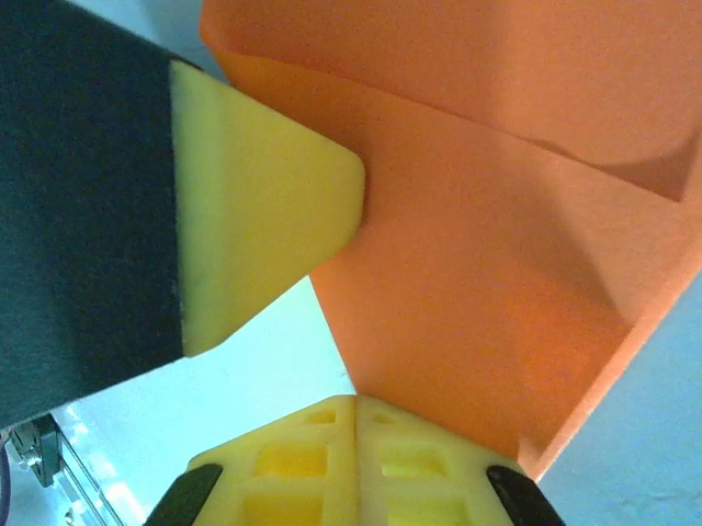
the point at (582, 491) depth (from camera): 2.7 inches
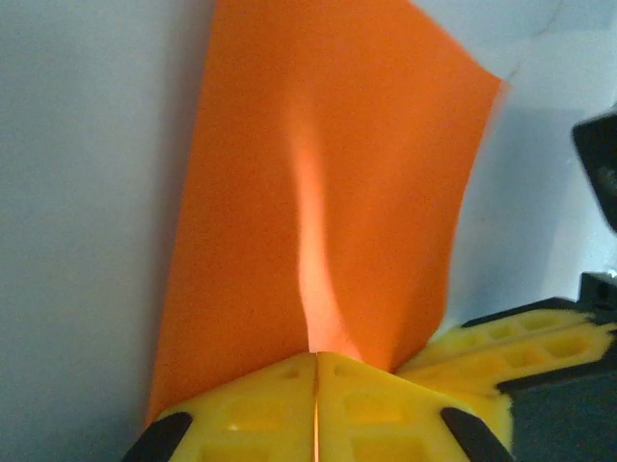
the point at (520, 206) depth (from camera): 6.2 inches
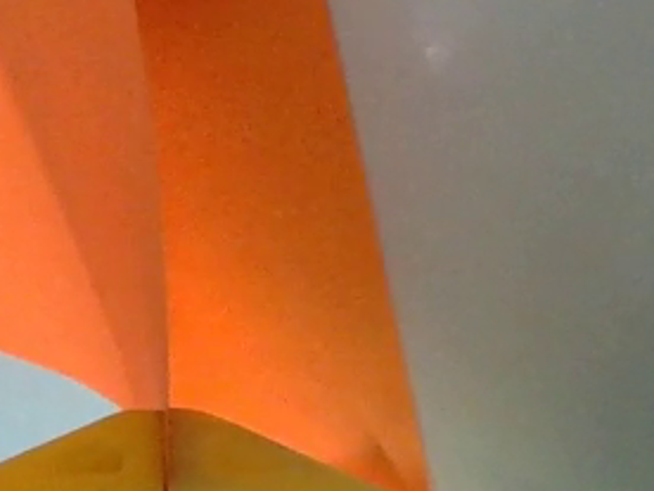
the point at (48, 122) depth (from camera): 4.0 inches
